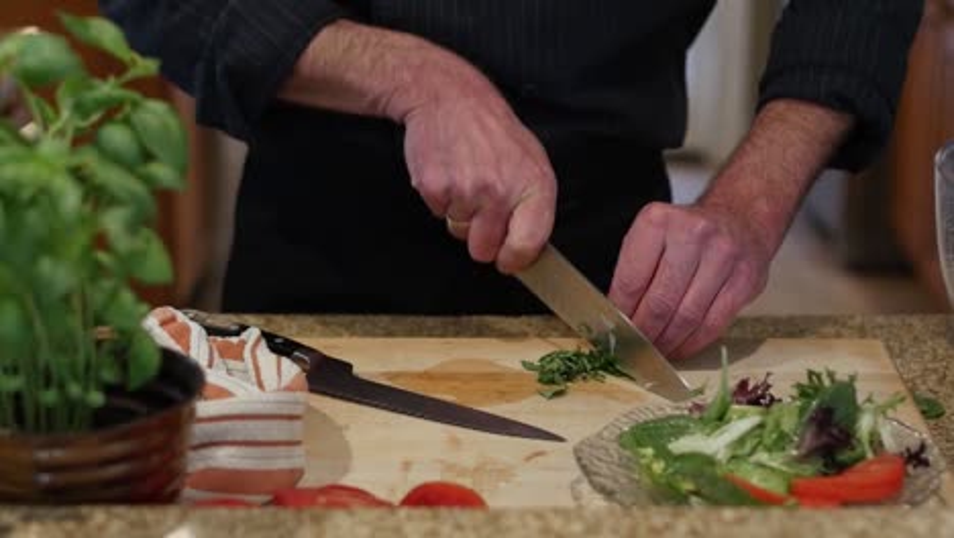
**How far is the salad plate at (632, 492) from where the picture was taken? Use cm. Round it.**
165 cm

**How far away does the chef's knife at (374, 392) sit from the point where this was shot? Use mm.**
1856 mm

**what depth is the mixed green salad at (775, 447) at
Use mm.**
1634 mm

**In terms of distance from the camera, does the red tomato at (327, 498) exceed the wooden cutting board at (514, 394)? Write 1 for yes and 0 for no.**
0

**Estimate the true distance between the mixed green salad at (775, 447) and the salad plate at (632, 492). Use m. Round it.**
0.10 m

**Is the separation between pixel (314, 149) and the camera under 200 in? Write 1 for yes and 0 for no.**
1

